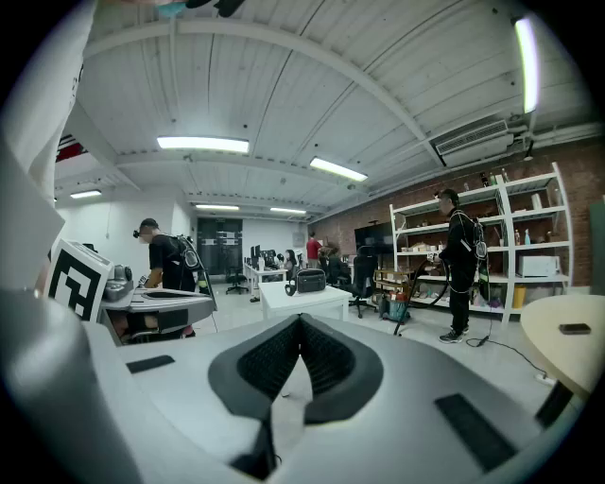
the surface at 284,120 to the table at pixel 304,300 straight line (cm): 221
distance from camera to the bag at pixel 309,280 (cm): 110
farther from lens, the surface at 222,267 or the table at pixel 304,300: surface at 222,267
3D dist the surface at 362,151 to the surface at 316,159 (cm): 100
more remote of the surface at 367,192 and the surface at 284,120: surface at 367,192
the surface at 362,151 distance from lens (cm): 221
farther item, the surface at 365,223 vs the surface at 380,234: surface at 365,223
